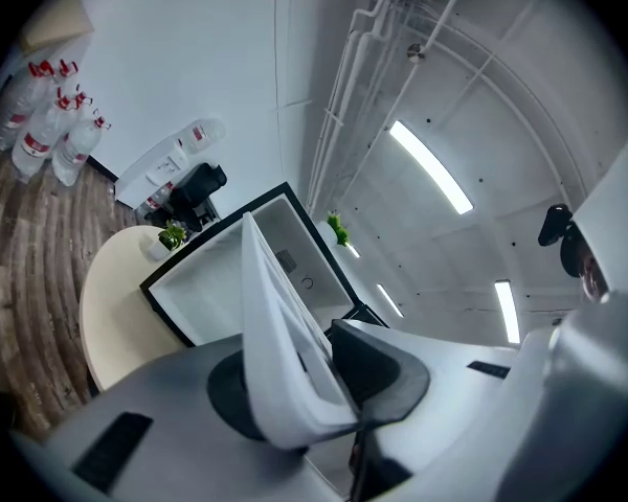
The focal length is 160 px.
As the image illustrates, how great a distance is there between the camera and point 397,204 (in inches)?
124.81

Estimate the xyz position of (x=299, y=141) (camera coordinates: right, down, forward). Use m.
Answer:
(-0.229, -1.768, 2.233)

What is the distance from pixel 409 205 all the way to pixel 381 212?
3.051 feet

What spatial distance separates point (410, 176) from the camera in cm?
242.3

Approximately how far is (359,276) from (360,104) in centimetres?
482.9

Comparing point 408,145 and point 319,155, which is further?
point 319,155

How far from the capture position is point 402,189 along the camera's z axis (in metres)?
2.763

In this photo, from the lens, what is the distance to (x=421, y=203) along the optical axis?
2.637 meters

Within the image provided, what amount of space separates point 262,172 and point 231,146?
2.515ft

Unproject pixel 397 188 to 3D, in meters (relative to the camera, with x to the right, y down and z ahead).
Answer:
(1.692, -1.260, 2.859)

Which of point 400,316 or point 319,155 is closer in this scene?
point 319,155

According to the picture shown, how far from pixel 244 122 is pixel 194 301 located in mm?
2112

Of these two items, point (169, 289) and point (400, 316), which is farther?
point (400, 316)

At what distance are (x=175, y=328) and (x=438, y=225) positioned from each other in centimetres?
352.4

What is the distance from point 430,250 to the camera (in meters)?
2.909

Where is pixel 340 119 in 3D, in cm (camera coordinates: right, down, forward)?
(41.6, -204.2, 200.3)

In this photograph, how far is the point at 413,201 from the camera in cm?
276.4

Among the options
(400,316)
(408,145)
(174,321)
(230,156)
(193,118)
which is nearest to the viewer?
(174,321)

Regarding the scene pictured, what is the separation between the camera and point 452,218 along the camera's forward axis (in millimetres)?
2144

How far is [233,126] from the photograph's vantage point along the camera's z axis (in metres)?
1.464

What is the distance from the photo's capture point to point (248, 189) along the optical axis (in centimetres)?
266.0

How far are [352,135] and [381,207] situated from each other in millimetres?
2063

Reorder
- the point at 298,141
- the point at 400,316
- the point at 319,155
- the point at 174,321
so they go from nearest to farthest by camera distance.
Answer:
the point at 174,321 < the point at 298,141 < the point at 319,155 < the point at 400,316
